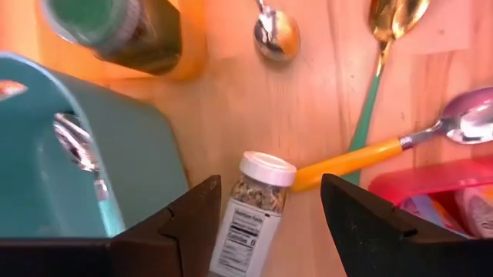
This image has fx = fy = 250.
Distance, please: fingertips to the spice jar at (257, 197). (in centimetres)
7.8
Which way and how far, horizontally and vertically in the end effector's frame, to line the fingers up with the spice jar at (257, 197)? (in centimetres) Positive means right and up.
[-0.4, -4.7]
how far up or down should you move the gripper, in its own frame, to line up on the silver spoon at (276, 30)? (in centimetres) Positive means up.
6.9
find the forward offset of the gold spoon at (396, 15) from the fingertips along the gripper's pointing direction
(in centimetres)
10.8
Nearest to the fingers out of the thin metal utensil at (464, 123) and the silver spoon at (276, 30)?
silver spoon
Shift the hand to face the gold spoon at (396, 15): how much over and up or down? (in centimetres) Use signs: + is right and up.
[9.9, 8.1]
